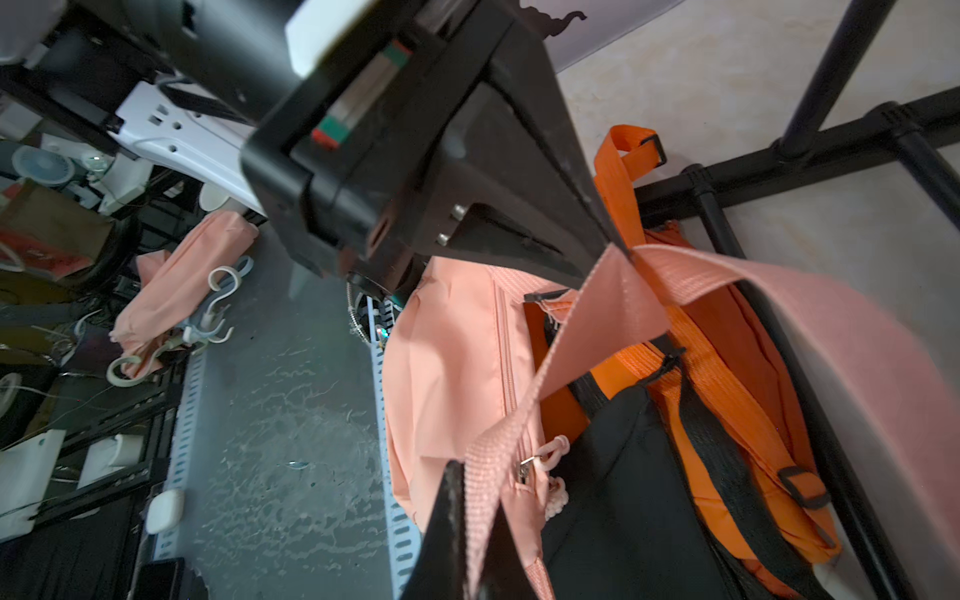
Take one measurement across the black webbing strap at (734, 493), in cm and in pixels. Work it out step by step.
Physical size ≈ 2.3 cm
Edge pixels: (723, 501), (753, 482)
Size in pixels = √((753 - 723)² + (501 - 482)²) = 36 px
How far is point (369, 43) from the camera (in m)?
0.08
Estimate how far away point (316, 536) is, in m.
0.39
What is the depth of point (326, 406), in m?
0.46
